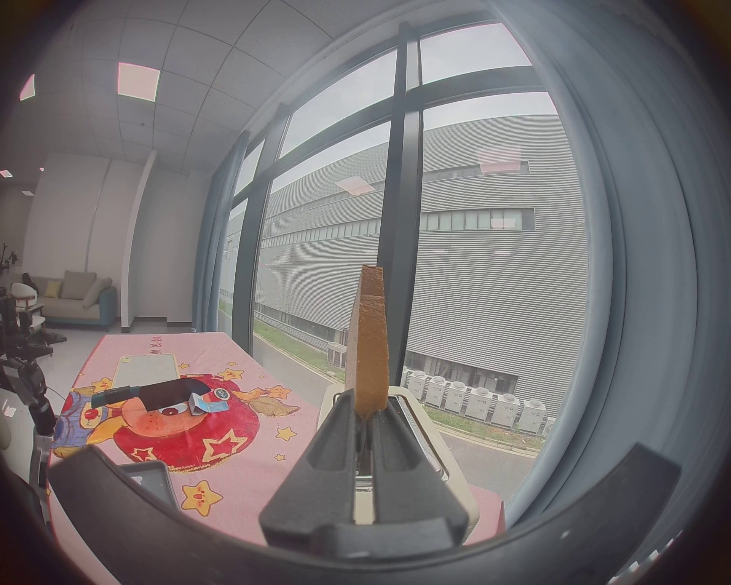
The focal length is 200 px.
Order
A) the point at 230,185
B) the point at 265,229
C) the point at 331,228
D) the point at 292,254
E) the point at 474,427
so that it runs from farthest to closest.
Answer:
the point at 230,185 → the point at 265,229 → the point at 292,254 → the point at 331,228 → the point at 474,427

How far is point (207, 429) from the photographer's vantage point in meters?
0.27

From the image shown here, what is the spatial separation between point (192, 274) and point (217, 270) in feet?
5.31

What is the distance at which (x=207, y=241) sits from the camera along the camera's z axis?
1.89 metres

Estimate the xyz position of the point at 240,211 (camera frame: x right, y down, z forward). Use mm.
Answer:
(-1384, -892, 1886)

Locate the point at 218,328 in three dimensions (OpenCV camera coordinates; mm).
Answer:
(-1695, 428, 1949)

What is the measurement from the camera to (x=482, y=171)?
533mm

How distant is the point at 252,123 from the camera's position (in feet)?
5.65

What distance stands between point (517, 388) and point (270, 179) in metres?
2.11

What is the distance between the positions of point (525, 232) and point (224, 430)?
2.833 ft

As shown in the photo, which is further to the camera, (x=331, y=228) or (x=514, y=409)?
(x=331, y=228)

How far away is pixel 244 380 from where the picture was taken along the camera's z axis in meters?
0.50

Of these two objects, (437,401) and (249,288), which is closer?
(437,401)

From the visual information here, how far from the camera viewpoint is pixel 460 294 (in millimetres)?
564

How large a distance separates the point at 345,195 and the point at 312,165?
490mm

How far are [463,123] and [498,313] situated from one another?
2.333ft

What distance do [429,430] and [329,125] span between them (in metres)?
1.53

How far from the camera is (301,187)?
117.6 cm

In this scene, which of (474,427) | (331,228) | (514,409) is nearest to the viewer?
(514,409)

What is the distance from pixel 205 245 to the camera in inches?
75.89

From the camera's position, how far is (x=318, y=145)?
3.466 ft

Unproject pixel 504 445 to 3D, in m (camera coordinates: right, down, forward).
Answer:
(0.433, 0.476, 0.435)

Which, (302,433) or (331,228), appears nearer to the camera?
(302,433)
